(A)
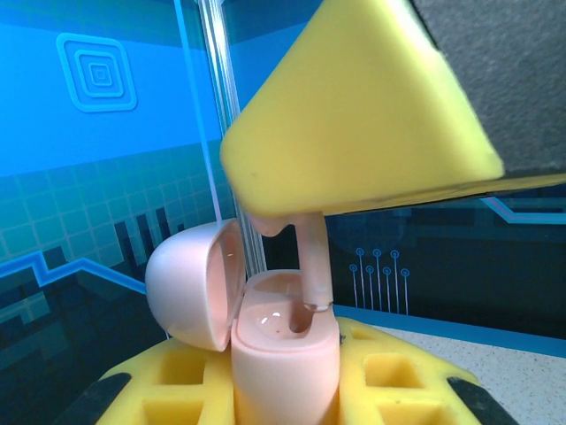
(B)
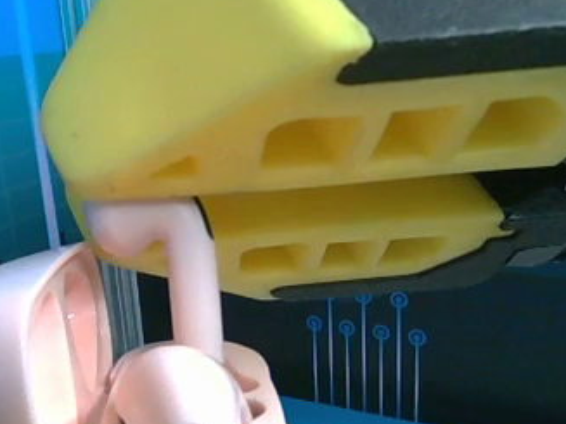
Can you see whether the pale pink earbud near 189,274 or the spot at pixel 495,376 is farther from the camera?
the spot at pixel 495,376
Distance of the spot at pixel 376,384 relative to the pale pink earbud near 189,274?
688 millimeters
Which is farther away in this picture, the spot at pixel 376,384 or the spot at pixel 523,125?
the spot at pixel 376,384
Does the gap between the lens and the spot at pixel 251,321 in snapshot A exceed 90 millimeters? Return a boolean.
false
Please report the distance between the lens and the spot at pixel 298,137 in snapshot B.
80 millimeters
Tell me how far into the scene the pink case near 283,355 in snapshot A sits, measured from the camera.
54 millimeters
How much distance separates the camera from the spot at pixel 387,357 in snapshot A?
67 millimeters
